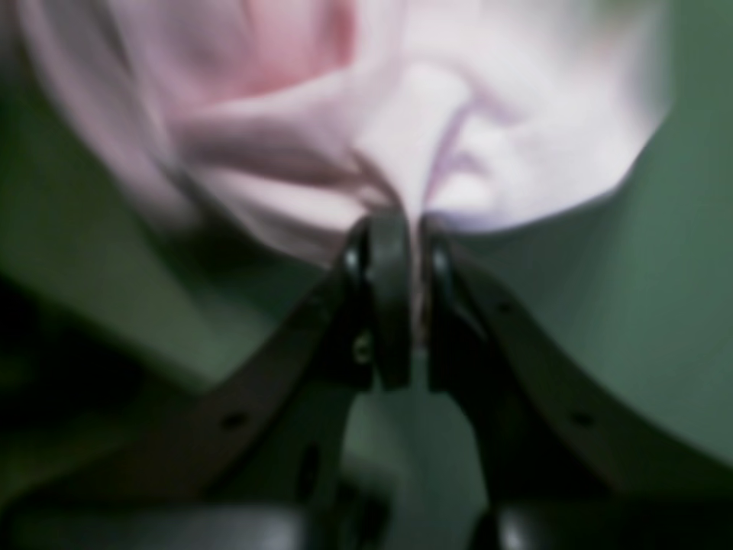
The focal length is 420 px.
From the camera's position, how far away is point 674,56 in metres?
0.164

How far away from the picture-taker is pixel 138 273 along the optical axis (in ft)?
0.708

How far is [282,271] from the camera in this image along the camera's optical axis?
0.664ft

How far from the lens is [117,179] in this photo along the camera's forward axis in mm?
212

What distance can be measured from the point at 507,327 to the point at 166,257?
184mm

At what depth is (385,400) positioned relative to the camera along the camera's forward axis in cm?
19.8

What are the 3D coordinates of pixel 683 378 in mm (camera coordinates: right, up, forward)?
(141, -46, 171)

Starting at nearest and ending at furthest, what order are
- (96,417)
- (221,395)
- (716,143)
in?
(221,395) → (716,143) → (96,417)

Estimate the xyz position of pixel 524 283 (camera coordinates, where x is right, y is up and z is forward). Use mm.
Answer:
(72, -4, 183)

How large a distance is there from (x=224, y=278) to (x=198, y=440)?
0.159 m

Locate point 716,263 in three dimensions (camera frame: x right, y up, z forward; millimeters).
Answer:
(152, 5, 165)

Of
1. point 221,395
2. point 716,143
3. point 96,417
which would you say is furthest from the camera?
point 96,417

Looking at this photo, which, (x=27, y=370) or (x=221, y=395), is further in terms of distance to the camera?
(x=27, y=370)

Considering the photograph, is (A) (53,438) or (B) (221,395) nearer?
(B) (221,395)

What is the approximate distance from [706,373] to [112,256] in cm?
28.2

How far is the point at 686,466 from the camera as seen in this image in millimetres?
46

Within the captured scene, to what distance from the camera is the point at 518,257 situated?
0.598ft

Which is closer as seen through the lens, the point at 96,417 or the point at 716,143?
the point at 716,143

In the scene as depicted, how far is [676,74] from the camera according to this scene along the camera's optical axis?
164mm

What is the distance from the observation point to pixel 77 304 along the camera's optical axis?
0.222 meters

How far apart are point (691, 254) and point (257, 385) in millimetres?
189

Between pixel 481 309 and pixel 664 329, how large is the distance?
14.4 cm

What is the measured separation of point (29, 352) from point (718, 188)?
33.4 cm
